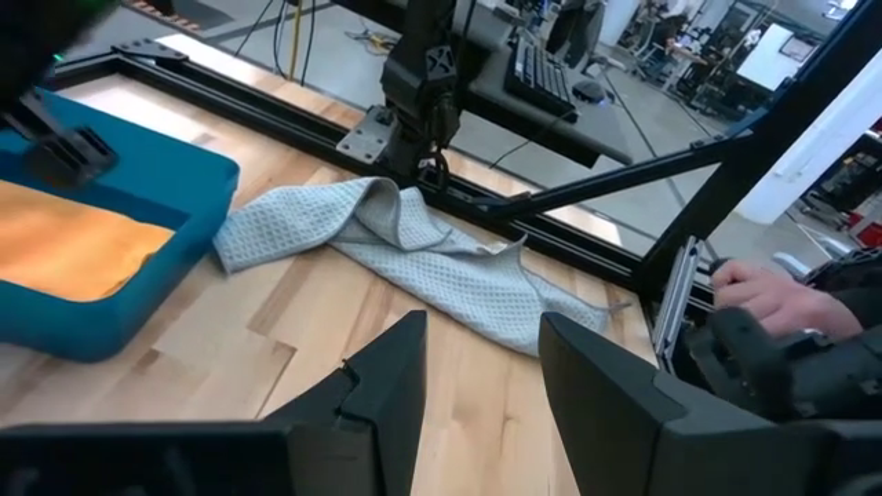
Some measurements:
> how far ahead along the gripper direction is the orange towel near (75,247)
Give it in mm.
184mm.
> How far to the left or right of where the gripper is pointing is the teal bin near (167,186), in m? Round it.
Left: 0.25m.
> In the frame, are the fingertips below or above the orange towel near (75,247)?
Below.
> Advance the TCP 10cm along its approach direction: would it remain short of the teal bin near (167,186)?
Yep.
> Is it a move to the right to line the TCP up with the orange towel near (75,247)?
Nope.
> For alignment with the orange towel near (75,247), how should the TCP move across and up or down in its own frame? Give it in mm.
Left: 261mm / down: 43mm.
